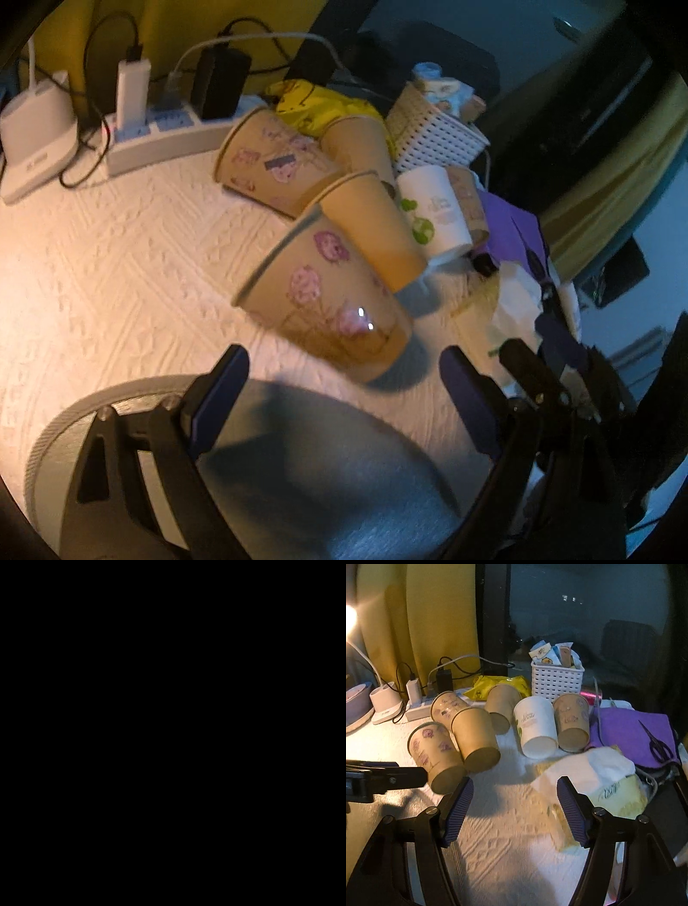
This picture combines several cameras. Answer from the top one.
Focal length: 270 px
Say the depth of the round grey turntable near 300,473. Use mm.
117 mm.
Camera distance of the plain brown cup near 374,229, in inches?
6.5 in.
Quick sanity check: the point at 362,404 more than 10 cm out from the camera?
Yes.
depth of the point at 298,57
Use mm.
214 mm.
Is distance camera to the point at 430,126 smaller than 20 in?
Yes.
